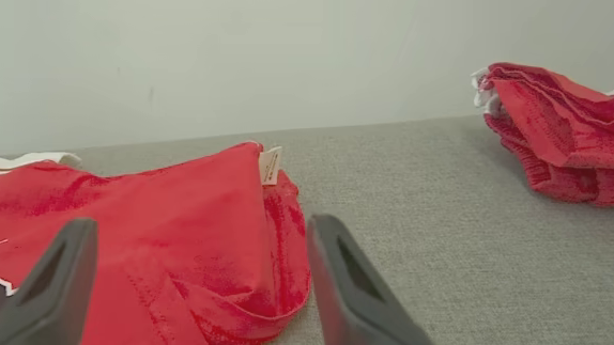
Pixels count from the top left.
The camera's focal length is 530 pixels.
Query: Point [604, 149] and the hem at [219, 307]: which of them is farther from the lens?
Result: point [604, 149]
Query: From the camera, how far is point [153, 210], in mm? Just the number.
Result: 305
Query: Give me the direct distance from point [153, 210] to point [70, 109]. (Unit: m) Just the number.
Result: 0.388
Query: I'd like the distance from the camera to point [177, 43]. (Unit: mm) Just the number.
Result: 600
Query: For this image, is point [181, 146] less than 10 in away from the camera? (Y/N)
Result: N
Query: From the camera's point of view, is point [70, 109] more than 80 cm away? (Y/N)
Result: N
